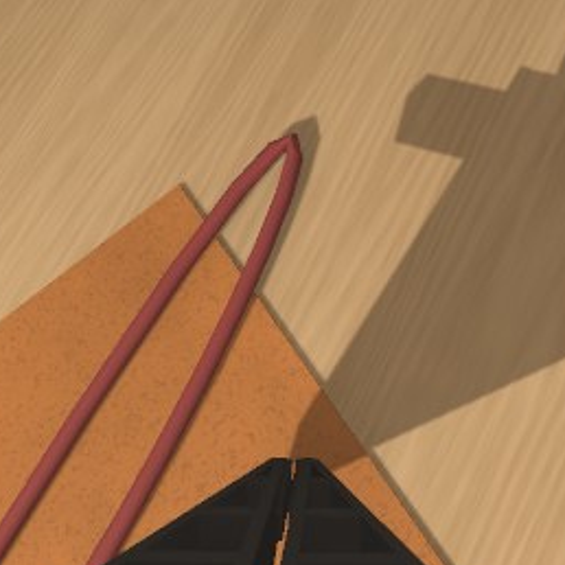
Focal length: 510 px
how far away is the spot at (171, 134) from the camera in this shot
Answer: 17.5 cm.
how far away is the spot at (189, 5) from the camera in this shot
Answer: 18.8 cm.
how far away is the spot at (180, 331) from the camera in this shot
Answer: 15.5 cm.
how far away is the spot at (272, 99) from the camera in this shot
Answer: 16.7 cm.
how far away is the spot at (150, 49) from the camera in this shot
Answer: 18.8 cm.
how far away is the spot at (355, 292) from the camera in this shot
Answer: 14.3 cm.
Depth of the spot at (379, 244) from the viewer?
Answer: 14.4 cm.
